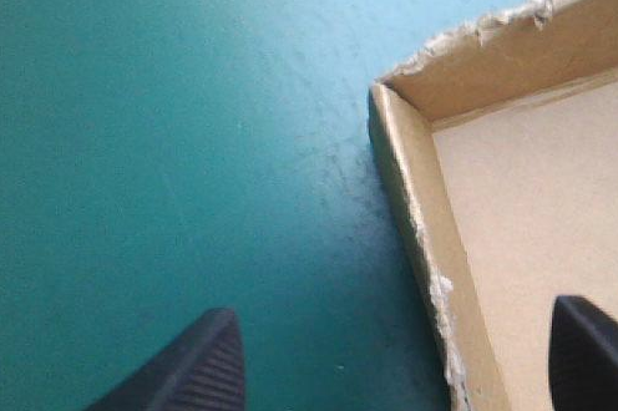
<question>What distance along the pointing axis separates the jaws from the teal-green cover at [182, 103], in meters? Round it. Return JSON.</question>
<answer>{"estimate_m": 0.18}</answer>
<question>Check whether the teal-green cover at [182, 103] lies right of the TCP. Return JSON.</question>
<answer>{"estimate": false}</answer>
